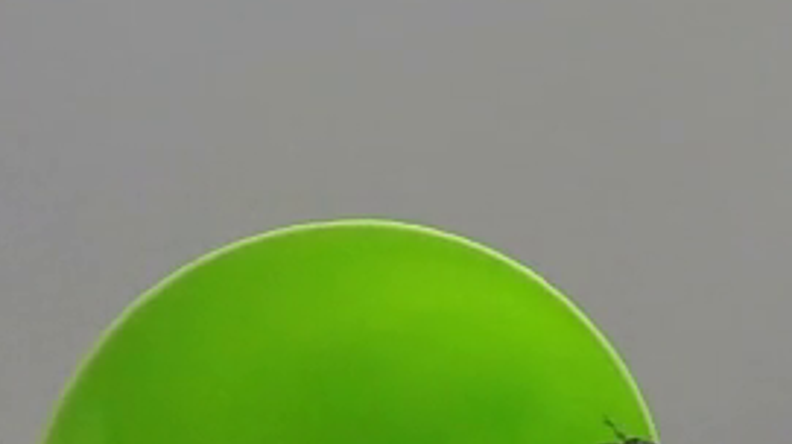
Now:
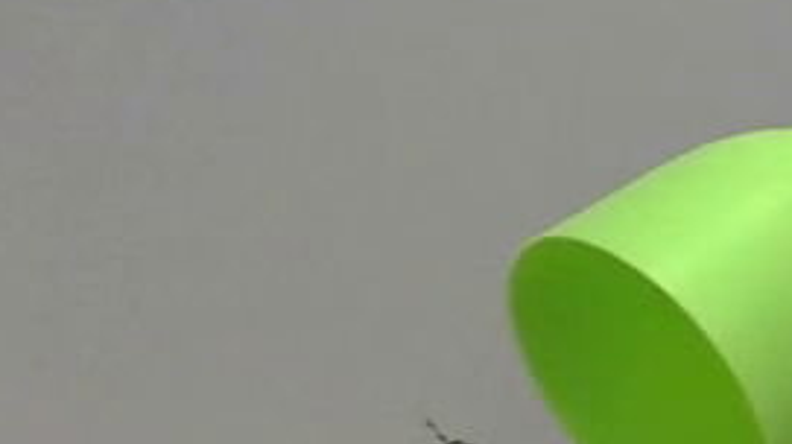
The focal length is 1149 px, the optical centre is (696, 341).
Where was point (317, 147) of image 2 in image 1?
hidden
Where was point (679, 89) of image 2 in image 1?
out of view
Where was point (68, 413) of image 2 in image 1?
out of view
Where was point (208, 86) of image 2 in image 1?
hidden
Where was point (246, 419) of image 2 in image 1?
out of view
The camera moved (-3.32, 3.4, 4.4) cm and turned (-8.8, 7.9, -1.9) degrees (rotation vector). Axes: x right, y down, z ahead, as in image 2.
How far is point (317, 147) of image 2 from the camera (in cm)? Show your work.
Same point in image 1: hidden, so can't triangulate
Depth ≈ 67.1 cm
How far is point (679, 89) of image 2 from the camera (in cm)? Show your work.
Same point in image 1: out of view, so can't triangulate
Depth ≈ 82.9 cm
